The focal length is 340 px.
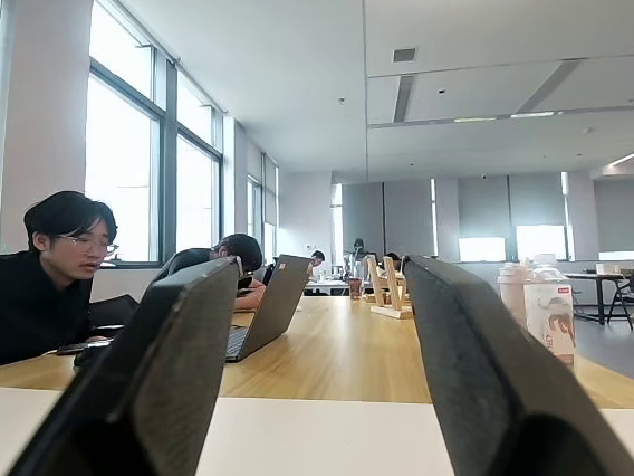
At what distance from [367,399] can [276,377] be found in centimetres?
16.3

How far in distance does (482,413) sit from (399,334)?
84.8 cm

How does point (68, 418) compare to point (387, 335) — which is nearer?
point (68, 418)

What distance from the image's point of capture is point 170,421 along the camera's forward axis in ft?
0.21

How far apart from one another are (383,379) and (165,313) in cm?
52.5

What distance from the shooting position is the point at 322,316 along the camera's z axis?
1146 millimetres

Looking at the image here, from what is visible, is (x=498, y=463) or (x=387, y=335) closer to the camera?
(x=498, y=463)

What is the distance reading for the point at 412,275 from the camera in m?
0.09

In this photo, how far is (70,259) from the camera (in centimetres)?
85.7

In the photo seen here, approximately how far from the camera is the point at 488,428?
0.06 m

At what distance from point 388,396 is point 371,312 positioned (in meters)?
0.76

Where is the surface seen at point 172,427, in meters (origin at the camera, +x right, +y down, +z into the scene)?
(-0.028, 0.037, 0.064)

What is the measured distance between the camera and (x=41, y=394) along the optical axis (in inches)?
18.40

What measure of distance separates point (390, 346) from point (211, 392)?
71.9cm

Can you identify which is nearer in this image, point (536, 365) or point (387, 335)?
point (536, 365)

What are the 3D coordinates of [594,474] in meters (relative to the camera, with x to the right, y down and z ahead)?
(0.039, 0.033, 0.045)

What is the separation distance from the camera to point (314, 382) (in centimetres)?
51.1

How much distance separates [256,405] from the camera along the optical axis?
0.41m

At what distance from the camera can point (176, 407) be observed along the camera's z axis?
0.07 m

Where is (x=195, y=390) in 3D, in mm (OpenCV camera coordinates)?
(-26, 33, 71)

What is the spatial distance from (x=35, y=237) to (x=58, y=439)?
105.3 cm
